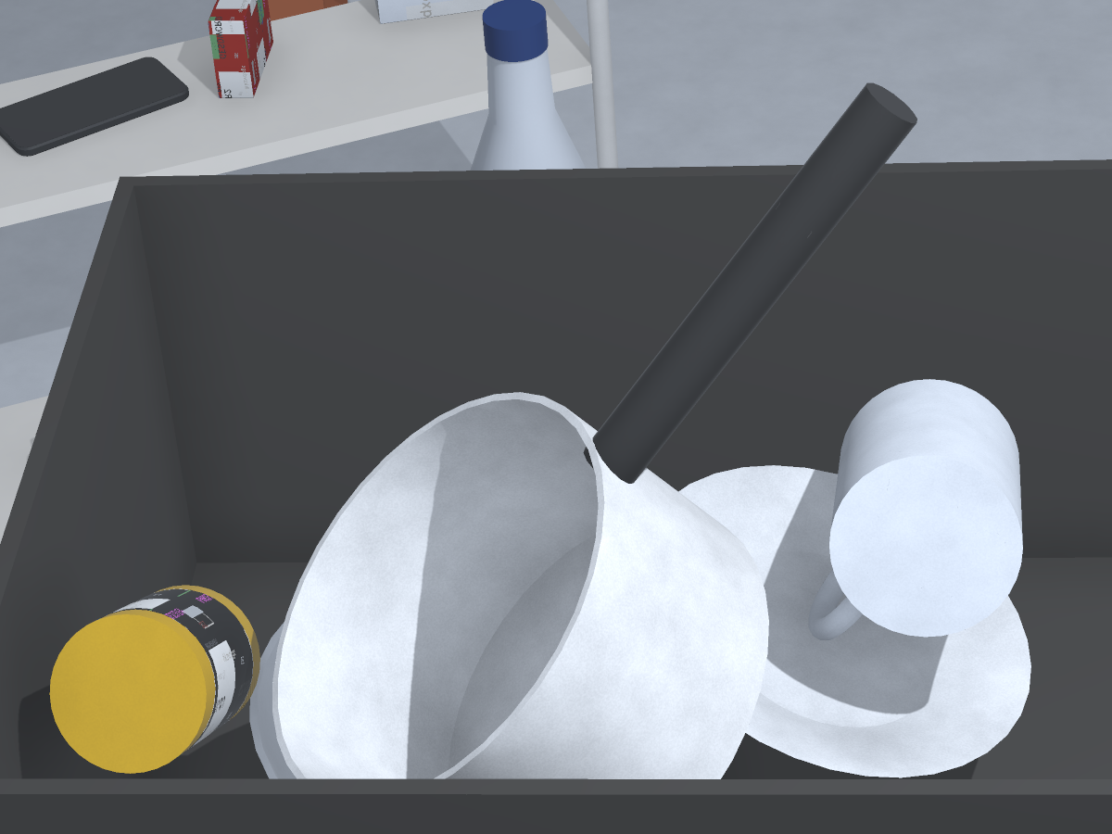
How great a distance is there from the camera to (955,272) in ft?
4.76

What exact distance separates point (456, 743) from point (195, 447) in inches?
11.58

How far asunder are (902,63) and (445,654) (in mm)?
2003

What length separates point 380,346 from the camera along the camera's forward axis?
4.907ft

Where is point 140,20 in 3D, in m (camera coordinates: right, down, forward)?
(-0.432, -0.412, 3.389)

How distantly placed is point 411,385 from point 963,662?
0.29 m

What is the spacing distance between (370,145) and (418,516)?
1.91 m

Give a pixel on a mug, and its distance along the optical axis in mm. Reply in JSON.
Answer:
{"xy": [923, 514], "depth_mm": 1312}

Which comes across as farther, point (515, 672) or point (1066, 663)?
point (1066, 663)

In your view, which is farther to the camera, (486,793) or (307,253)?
(307,253)

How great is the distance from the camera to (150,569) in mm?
1479

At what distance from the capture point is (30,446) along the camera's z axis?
277.5 cm

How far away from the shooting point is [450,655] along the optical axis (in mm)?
1309

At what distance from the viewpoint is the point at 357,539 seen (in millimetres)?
1276

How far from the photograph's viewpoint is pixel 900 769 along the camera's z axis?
1.33 metres

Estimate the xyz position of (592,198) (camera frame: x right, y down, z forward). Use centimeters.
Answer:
(1.6, -9.6, 143.9)

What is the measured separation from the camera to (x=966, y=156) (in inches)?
121.19

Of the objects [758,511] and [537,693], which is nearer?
[537,693]
